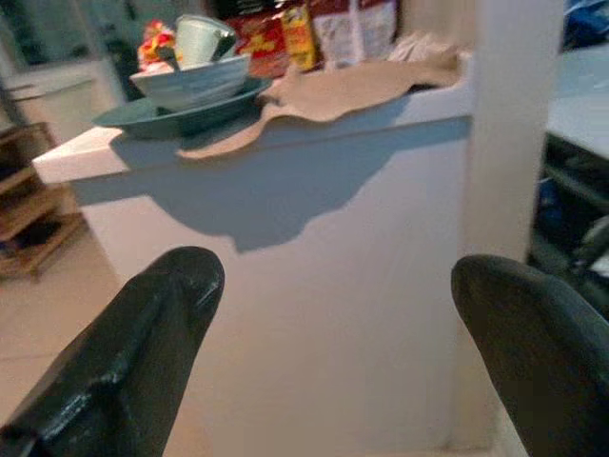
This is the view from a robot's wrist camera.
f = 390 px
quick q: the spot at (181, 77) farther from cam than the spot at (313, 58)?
no
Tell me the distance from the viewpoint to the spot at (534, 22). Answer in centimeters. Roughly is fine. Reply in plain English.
43 cm from the camera.
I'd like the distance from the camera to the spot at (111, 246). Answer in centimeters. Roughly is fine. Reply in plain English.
About 59 cm from the camera.
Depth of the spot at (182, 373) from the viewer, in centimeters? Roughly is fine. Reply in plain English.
It's roughly 8 cm from the lens.
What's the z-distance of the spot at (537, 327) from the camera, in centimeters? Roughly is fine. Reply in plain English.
Around 7 cm.
